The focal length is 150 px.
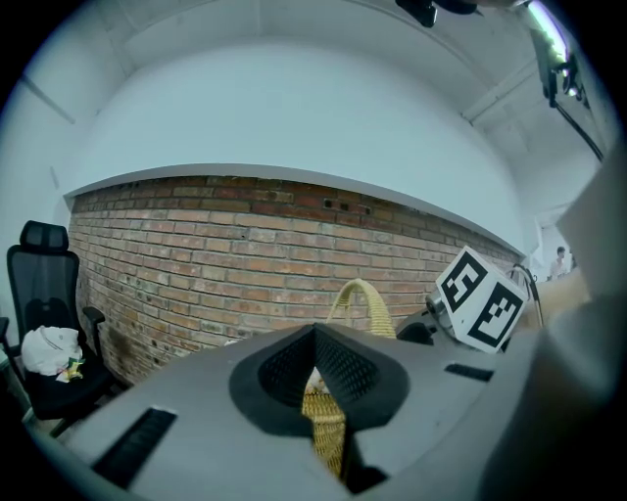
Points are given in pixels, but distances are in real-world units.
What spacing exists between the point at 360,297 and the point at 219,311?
23.61 inches

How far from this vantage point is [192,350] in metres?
0.49

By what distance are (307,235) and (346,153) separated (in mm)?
366

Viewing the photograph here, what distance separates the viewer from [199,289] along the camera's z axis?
521mm

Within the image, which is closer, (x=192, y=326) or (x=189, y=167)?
(x=189, y=167)

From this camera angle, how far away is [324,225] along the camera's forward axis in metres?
0.62

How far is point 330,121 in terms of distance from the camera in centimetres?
50.8

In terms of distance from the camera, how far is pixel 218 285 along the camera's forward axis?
0.54m

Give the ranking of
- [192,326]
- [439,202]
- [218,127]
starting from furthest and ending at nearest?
[439,202], [192,326], [218,127]

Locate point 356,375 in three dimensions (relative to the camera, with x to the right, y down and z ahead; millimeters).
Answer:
(22, 63, 61)

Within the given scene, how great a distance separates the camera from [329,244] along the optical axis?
24.43 inches

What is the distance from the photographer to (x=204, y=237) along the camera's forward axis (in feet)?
1.77

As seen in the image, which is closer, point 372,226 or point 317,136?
point 317,136

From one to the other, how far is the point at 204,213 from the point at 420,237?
1073mm

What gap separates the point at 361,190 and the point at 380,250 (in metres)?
0.29

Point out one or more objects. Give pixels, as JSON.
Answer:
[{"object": "strip light", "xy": [549, 38]}]

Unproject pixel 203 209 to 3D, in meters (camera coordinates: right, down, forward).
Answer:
(-0.473, -0.183, 0.545)

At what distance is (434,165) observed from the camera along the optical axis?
59.3 centimetres
